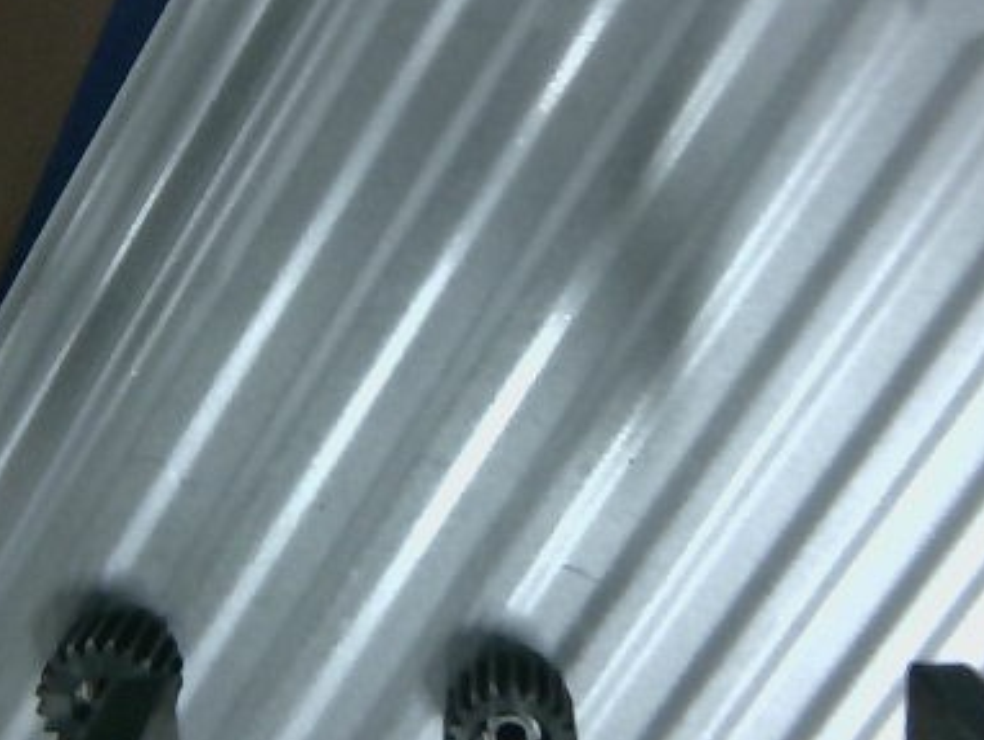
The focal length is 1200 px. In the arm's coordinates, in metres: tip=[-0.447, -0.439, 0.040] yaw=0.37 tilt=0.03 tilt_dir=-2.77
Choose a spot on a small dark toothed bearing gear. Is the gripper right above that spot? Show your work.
Small dark toothed bearing gear: at (511, 730)
Going straight down, the gripper lands at: (524, 588)
Error right in the picture ≈ -0.002 m
Error up in the picture ≈ -0.023 m
Picture right, in the arm's axes = (cos(yaw), sin(yaw)) = (cos(0.37), sin(0.37)) = (0.932, 0.362)
Picture up, in the arm's axes = (-sin(yaw), cos(yaw)) = (-0.362, 0.932)
Move = error right × picture right + error up × picture up = -0.002 × (0.932, 0.362) + (-0.023) × (-0.362, 0.932) = (0.006, -0.022) m
New position = tip + move = (-0.447, -0.439) + (0.006, -0.022) = (-0.441, -0.461) m
Distance to move = √(0.006² + (-0.022)²) = 0.023 m
Lined up (within 0.02 m)? 0.023 ≥ 0.02, so no
